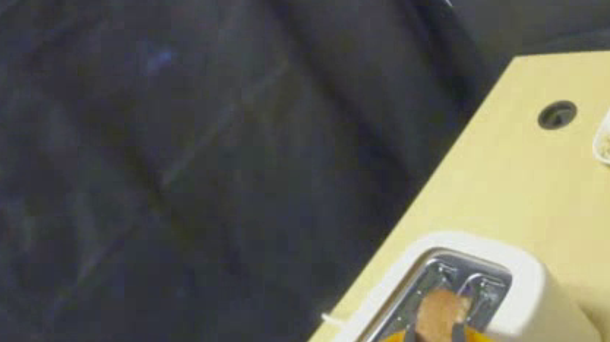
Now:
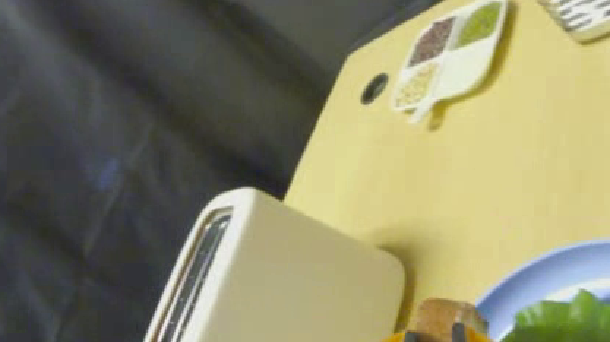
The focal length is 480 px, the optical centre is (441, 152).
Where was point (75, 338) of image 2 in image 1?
[116, 273]
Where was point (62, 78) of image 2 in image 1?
out of view
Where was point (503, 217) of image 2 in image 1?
out of view
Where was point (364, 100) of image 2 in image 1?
[543, 122]
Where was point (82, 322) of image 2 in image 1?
[131, 258]
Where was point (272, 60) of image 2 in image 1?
[426, 28]
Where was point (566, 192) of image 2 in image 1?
out of view
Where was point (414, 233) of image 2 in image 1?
out of view
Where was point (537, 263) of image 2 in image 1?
out of view
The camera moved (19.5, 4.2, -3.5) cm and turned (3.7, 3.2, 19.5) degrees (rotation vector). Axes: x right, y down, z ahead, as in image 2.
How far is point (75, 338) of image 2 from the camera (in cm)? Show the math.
Match in image 1: (116, 273)
Lens distortion: too large to triangulate
Estimated depth ≈ 55.8 cm
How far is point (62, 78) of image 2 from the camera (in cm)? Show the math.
Match in image 1: out of view, so can't triangulate
Estimated depth ≈ 64.6 cm
